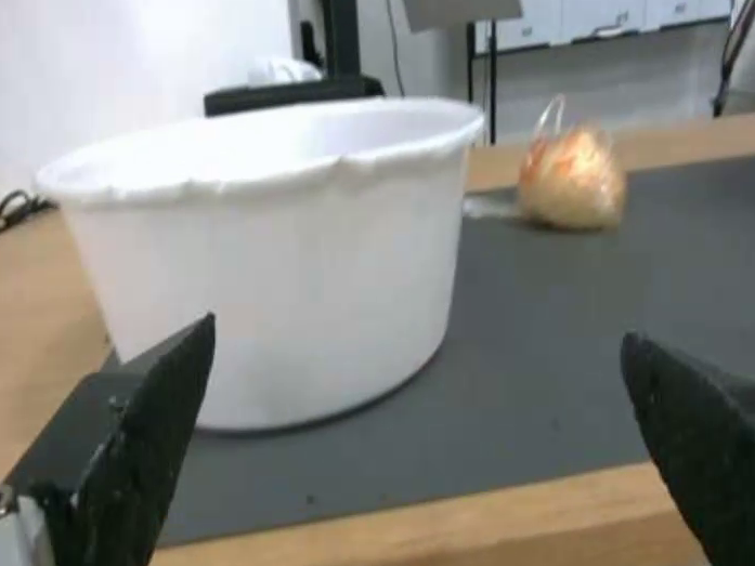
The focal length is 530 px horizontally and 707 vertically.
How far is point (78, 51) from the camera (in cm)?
70.7
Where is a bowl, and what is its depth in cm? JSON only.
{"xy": [280, 262], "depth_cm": 20.8}
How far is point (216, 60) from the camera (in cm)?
73.0
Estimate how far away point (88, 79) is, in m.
0.717
